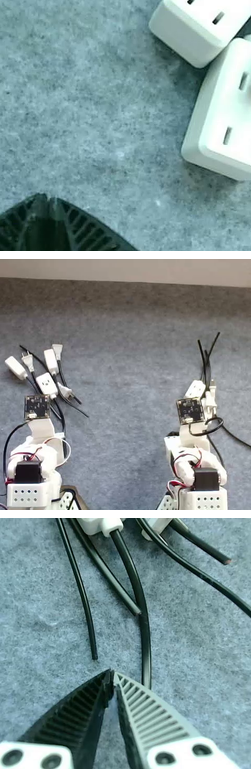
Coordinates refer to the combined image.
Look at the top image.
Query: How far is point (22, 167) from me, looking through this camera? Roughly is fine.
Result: 0.14 metres.
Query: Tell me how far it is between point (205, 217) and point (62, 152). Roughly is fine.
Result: Close to 0.06 metres.
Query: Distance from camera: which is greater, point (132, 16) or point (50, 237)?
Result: Point (132, 16) lies farther out.
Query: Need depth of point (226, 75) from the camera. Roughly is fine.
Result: Depth: 0.14 metres.
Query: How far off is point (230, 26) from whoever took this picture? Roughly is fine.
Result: Roughly 0.14 metres from the viewpoint.
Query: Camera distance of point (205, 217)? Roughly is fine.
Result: Looks like 0.15 metres.
